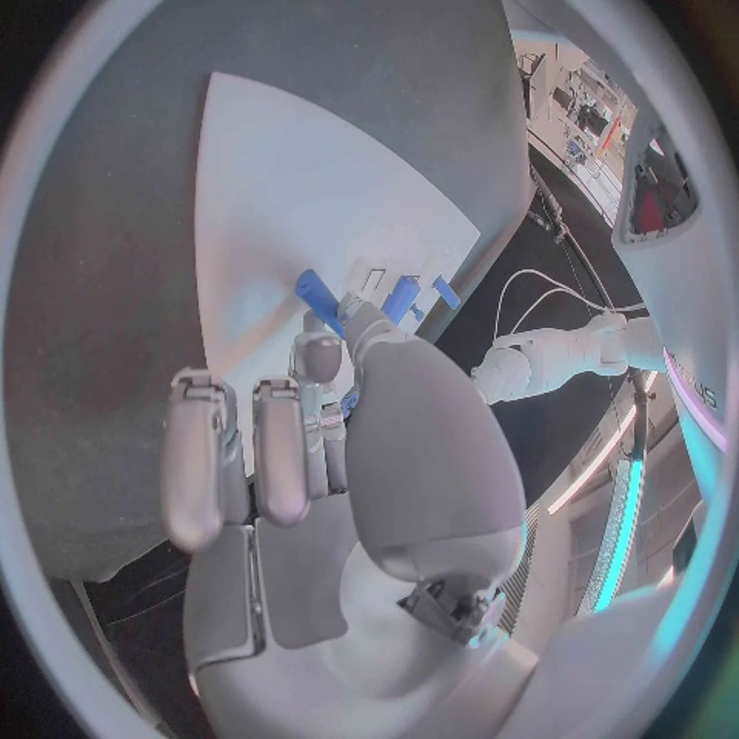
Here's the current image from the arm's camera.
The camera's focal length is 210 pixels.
Distance of point [193, 350] from the lens? (Unit: millimetres) Digits only. 99
which is nearer, point [280, 222] or point [493, 376] point [280, 222]
Which is nearer in depth, point [501, 224] or point [185, 259]? point [185, 259]
Estimate the camera's range to point [334, 151]. (Unit: millimetres) Digits only. 80
Estimate the true distance between point [493, 376] and point [280, 222]. (Unit: millimetres) Digits only. 414
